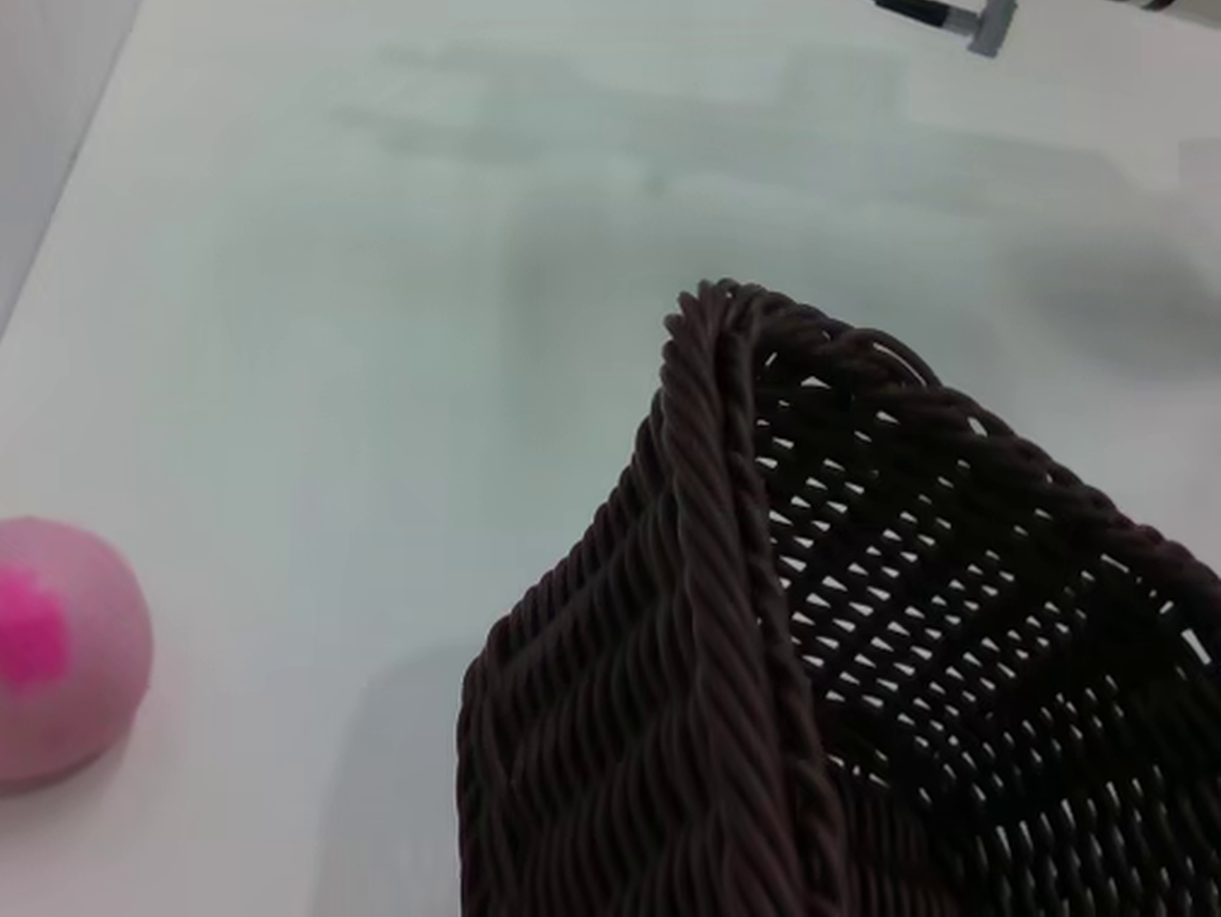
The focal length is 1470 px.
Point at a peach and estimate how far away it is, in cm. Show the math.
Pixel: (20, 647)
Endpoints: (21, 520), (21, 780)
Span in pixels = 780 - 520 = 260 px
Real span ≈ 6.4 cm
Depth = focal length · real span / span in pixels = 1470 · 6.4 / 260 = 36.2 cm
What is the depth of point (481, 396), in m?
0.503
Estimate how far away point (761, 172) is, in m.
0.602
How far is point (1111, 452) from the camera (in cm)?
48.9
